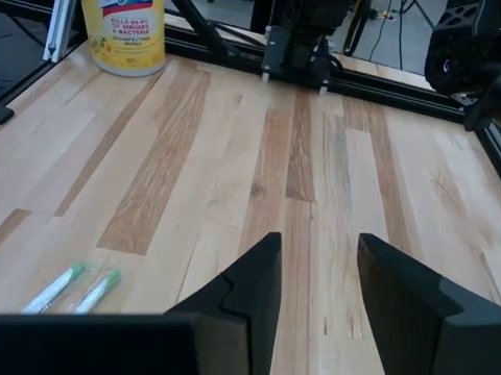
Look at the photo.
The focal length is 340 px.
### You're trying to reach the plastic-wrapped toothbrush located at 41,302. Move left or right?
left

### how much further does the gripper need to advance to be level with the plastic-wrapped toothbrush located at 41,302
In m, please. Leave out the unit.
0.129

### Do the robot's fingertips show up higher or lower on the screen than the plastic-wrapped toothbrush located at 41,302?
higher

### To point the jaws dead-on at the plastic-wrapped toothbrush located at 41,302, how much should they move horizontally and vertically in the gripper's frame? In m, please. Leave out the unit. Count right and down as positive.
(-0.214, 0.129)

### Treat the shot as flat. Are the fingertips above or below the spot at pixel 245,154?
below

